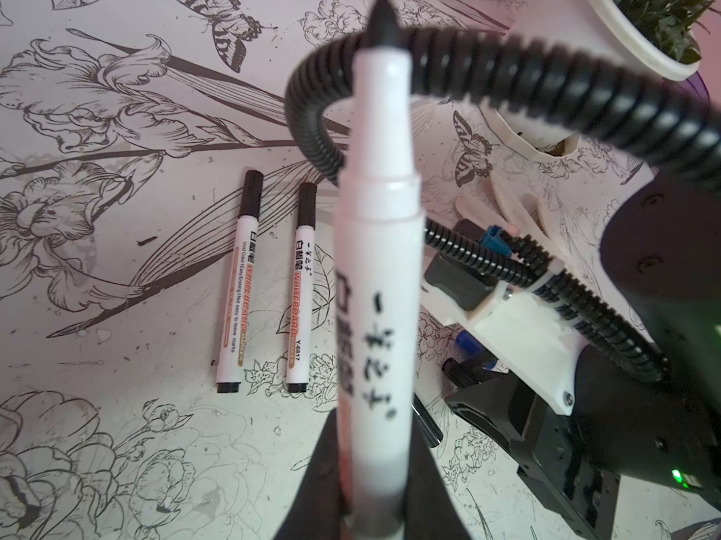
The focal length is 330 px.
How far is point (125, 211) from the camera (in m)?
0.206
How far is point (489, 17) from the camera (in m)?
0.466
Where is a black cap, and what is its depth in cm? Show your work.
Position in the image: (308, 189)
Edge pixels: (306, 225), (307, 182)
Size in pixels = sqrt((307 - 306)**2 + (225 - 182)**2) = 43 px
True size ~ 3.2 cm
Distance from the camera = focal length * true size / size in pixels = 330 * 3.2 / 43 = 24.6 cm
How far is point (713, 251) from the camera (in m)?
0.089
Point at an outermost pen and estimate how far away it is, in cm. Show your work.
Position in the image: (229, 373)
Edge pixels: (228, 392), (250, 169)
Size in pixels = sqrt((250 - 228)**2 + (392 - 169)**2) = 224 px
True size ~ 13.7 cm
Distance from the camera = focal length * true size / size in pixels = 330 * 13.7 / 224 = 20.2 cm
